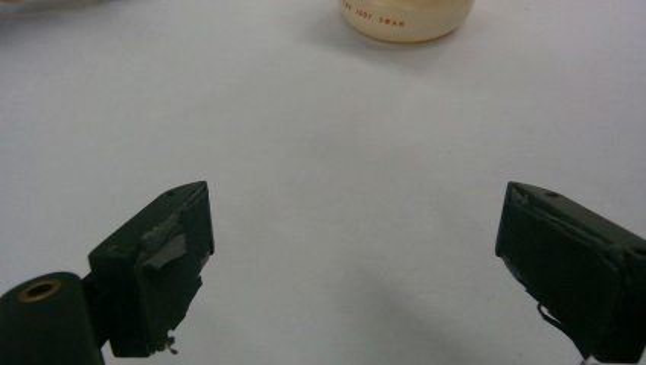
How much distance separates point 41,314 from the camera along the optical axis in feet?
0.181

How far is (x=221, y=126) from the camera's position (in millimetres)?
204

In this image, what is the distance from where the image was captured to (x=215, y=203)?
0.171 metres

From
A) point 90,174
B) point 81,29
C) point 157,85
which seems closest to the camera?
point 90,174

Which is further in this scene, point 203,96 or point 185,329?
point 203,96

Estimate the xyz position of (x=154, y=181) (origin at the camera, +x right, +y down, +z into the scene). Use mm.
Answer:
(-92, -1, 181)

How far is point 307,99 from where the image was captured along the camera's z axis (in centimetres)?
21.5

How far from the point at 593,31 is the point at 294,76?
22.3 cm

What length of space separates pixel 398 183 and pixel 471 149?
1.89 inches

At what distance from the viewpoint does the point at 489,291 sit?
137 millimetres

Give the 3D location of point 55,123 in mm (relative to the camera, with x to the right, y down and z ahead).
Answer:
(-174, -39, 214)

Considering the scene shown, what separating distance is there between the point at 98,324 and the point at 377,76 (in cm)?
20.6

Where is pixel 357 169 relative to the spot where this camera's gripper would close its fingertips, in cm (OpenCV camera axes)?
(1.0, -1.6, 6.6)

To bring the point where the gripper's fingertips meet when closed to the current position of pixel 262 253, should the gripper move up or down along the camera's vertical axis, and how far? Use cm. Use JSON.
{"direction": "down", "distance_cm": 2.4}

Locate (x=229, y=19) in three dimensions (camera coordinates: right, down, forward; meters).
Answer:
(-0.079, -0.141, 0.282)

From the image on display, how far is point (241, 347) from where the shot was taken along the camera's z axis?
0.129 meters

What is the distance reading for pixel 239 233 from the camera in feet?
0.523

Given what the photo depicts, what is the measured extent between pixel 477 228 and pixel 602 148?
9.3 cm

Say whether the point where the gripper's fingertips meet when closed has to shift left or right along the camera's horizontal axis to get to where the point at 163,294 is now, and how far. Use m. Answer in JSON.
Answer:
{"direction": "left", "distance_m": 0.042}

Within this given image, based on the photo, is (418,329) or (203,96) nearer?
(418,329)

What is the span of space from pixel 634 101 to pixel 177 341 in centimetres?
27.9

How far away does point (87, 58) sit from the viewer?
258mm

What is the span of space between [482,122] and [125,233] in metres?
0.190

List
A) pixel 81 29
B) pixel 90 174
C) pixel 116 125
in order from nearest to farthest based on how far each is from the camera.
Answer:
pixel 90 174
pixel 116 125
pixel 81 29

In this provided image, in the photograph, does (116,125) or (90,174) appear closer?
(90,174)

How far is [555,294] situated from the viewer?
72 millimetres

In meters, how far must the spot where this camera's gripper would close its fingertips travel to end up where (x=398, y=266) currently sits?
0.050
